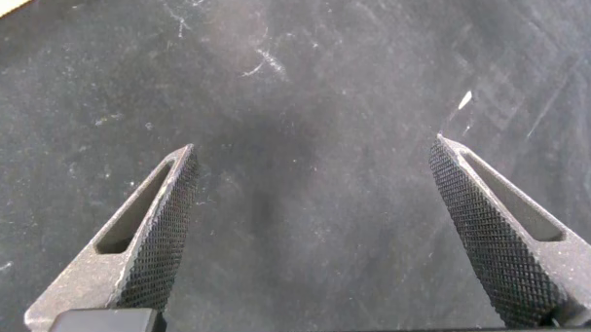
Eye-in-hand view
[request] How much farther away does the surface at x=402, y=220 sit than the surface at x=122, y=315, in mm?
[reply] 162
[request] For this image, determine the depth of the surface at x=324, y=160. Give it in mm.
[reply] 218
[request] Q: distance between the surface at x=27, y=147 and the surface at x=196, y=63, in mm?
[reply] 108
